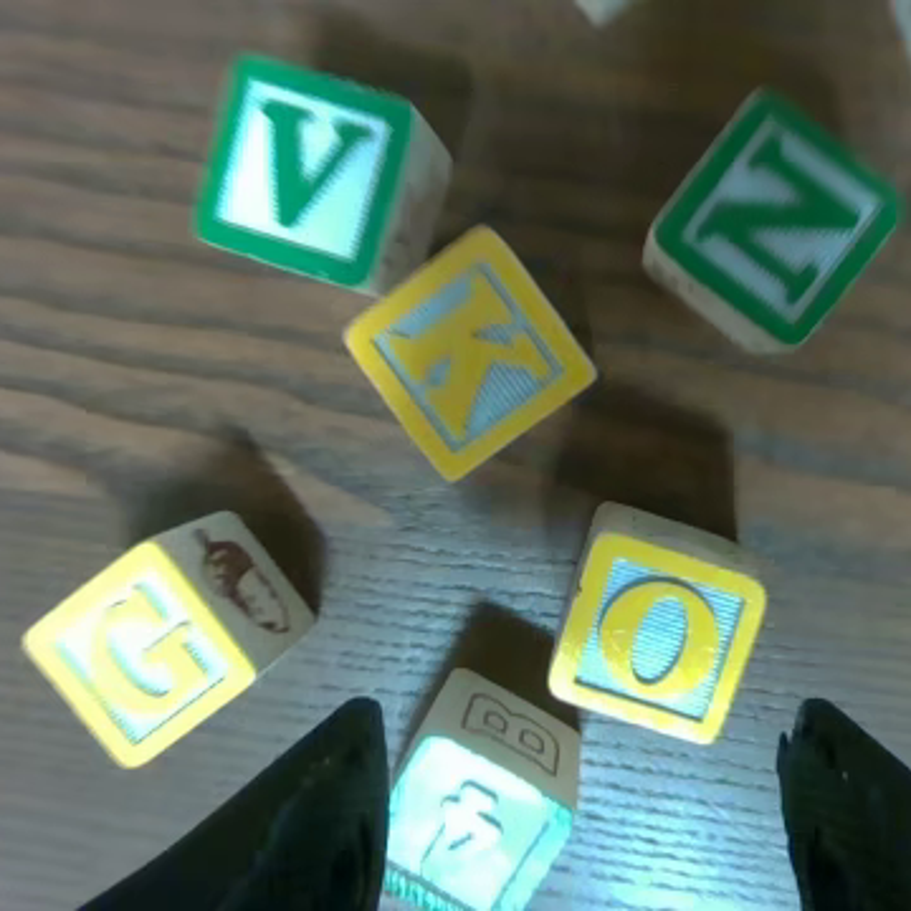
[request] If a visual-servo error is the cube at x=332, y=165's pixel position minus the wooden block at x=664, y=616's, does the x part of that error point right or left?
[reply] left
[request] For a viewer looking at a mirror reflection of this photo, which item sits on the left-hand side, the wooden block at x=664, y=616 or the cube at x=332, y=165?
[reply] the wooden block
